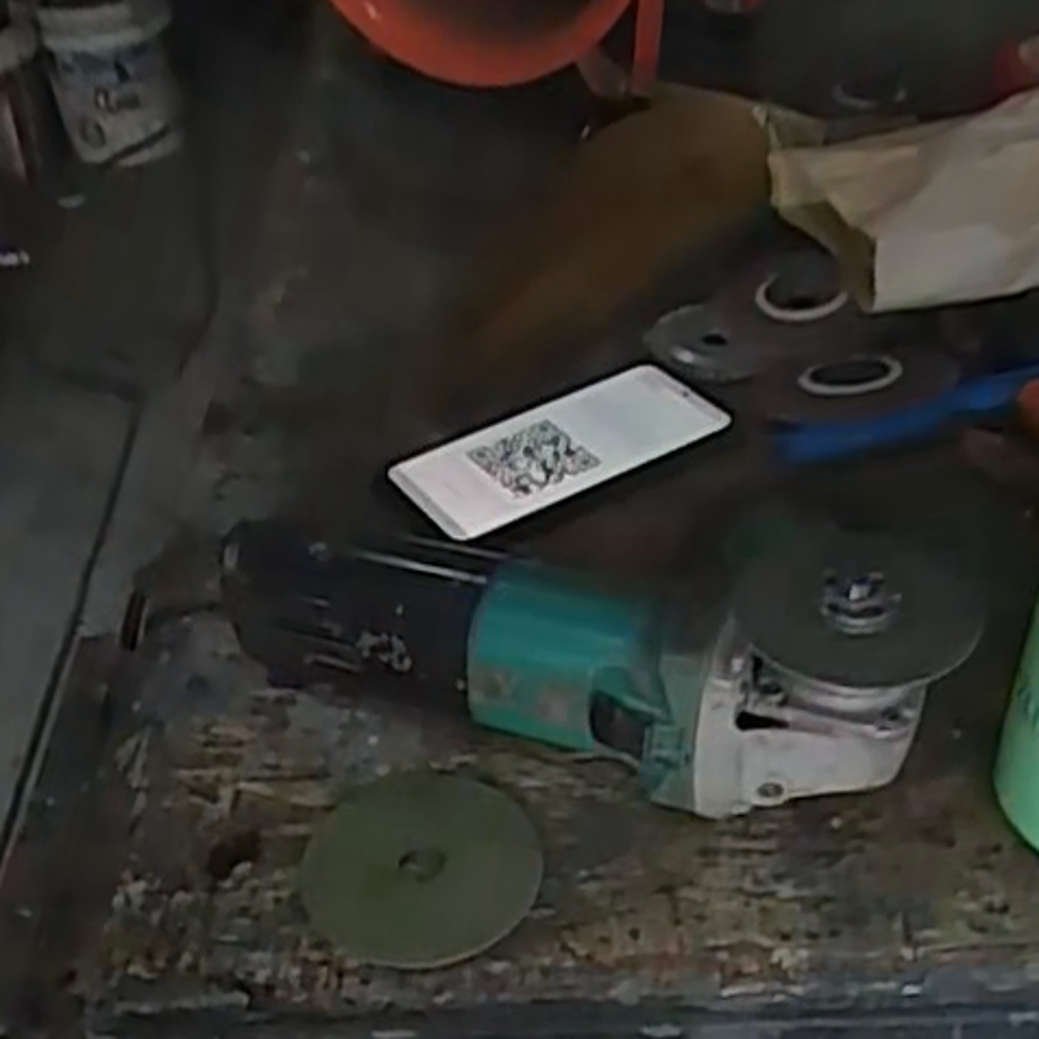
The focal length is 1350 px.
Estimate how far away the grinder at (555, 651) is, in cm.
48.2
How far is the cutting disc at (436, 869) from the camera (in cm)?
47.7
